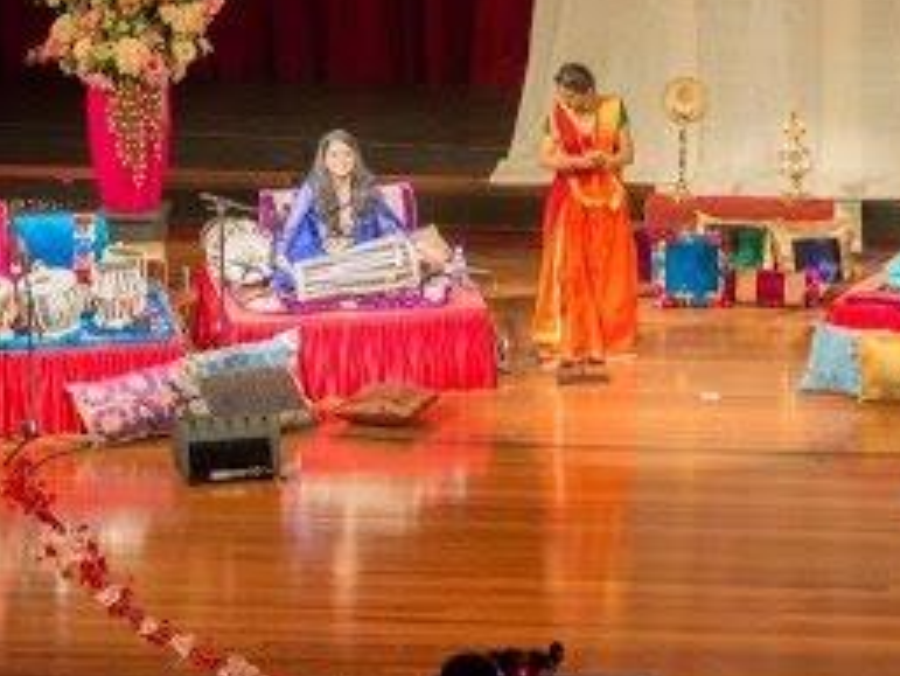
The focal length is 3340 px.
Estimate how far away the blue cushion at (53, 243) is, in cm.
1190.6
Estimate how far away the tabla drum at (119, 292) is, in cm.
1155.5
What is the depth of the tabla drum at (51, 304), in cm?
1141.4
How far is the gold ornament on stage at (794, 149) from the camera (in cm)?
1335.2
